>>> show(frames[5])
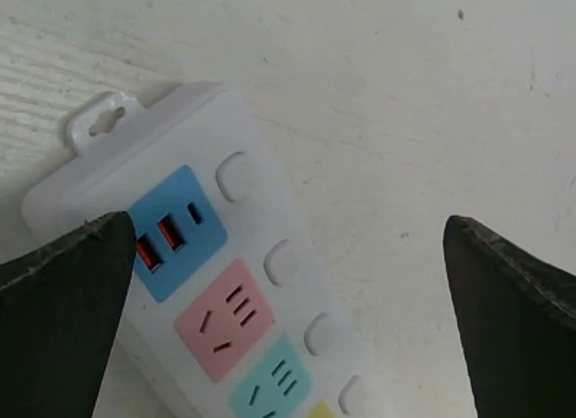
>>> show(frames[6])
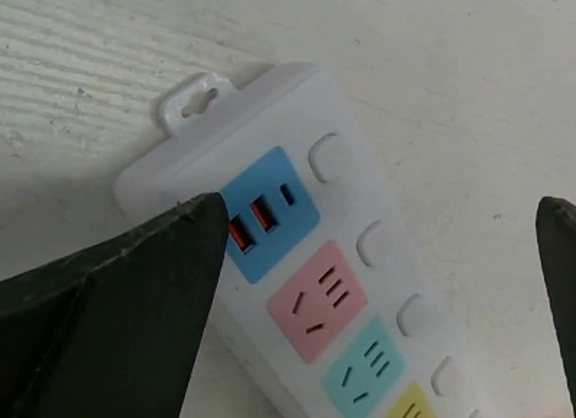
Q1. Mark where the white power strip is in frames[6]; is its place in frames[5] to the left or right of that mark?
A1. Left.

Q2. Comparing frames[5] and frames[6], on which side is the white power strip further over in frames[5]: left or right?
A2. Left.

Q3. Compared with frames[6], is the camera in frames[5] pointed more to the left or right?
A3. Right.

